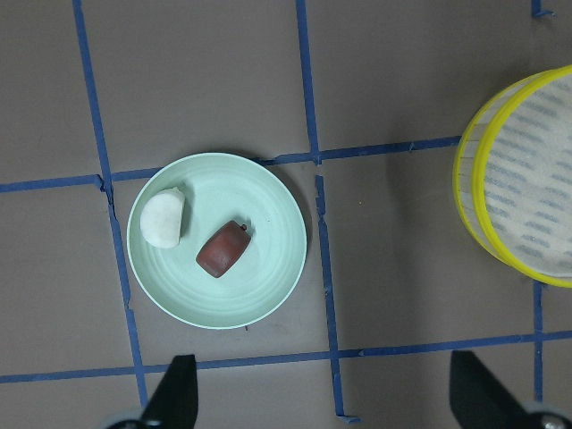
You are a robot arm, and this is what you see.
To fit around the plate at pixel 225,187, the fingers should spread 203 mm.
